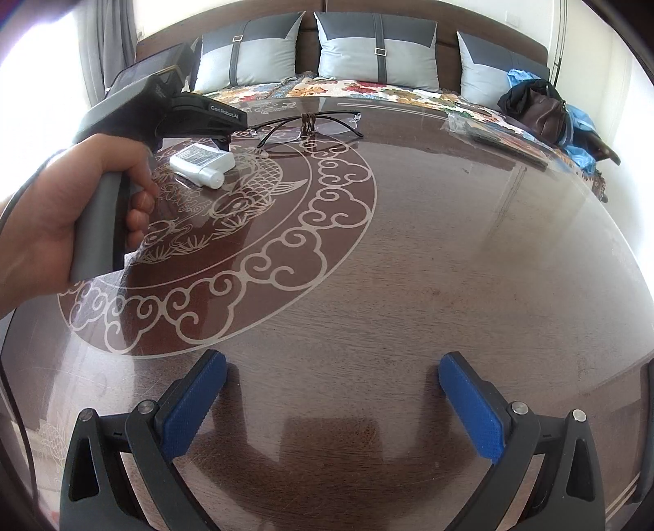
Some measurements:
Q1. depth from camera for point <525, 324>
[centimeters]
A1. 12.3 cm

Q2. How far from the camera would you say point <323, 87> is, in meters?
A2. 0.747 m

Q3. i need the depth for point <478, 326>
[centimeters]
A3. 12.4 cm

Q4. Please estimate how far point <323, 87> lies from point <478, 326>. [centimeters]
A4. 98.4 cm

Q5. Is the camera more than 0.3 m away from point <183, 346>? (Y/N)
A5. N

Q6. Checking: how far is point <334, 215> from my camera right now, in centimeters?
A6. 17.5 cm

